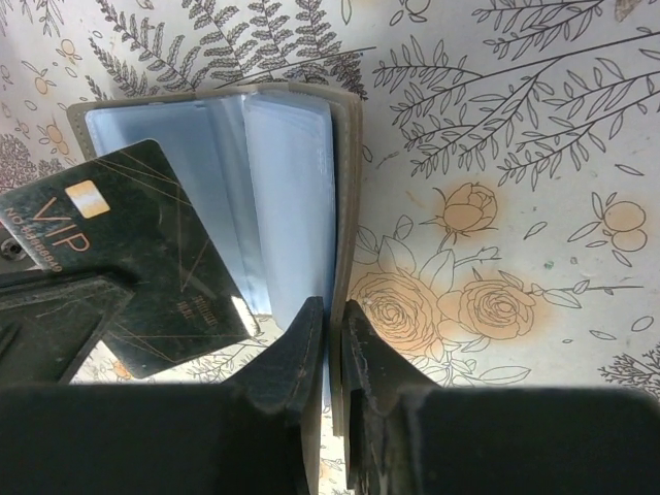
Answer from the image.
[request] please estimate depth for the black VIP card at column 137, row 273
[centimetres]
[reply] 15.7 centimetres
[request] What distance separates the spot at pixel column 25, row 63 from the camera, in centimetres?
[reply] 21.7 centimetres
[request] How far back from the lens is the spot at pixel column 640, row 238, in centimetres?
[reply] 12.8 centimetres
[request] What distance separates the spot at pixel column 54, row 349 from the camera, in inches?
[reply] 6.0 inches
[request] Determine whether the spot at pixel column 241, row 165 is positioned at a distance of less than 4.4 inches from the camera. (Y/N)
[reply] N
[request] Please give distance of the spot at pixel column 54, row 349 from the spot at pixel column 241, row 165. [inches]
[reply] 3.7 inches
